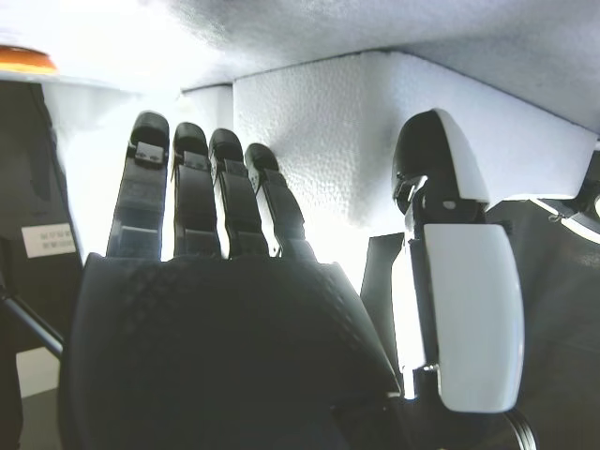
Q1. distance from camera to pixel (529, 311) in centimeters? Leave out the unit.
A1. 95.0

